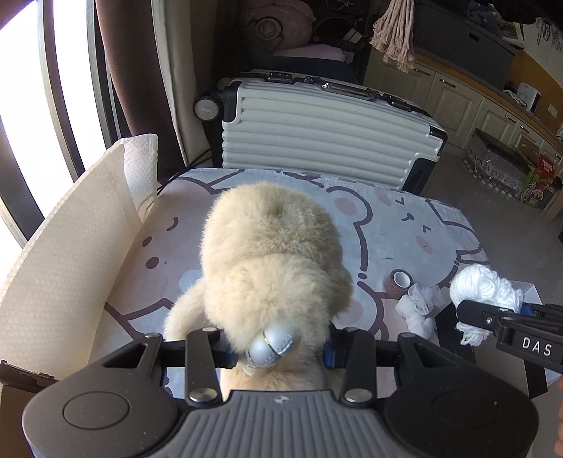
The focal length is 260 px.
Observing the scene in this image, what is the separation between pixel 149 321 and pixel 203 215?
211 mm

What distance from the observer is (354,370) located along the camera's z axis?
0.232ft

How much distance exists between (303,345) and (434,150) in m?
0.567

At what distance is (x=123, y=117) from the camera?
41.1 cm

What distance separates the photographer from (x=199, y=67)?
1.378ft

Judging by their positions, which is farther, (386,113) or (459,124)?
(459,124)

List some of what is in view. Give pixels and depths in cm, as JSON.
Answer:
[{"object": "white honeycomb-textured sheet", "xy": [63, 254], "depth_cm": 24.7}, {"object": "silver-grey stitched ball", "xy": [273, 347], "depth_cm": 9.1}, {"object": "cream plush toy", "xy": [271, 261], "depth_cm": 10.7}]

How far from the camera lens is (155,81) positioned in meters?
0.342

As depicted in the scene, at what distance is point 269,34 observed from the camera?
0.478m

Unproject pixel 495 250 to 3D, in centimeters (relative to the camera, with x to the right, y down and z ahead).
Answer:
(83.4, -2.7, 76.4)

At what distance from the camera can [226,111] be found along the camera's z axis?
17.43 inches

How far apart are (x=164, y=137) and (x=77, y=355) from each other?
1.377ft

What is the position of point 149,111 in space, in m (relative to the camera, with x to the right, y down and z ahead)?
(-0.242, -0.271, 0.387)

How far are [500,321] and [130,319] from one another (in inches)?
16.18

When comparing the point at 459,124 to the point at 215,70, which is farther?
the point at 459,124

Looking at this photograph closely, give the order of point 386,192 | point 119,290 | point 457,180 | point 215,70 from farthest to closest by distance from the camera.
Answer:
point 457,180 → point 215,70 → point 386,192 → point 119,290

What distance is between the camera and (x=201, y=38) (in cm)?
41.1

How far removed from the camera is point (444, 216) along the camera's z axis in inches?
20.87
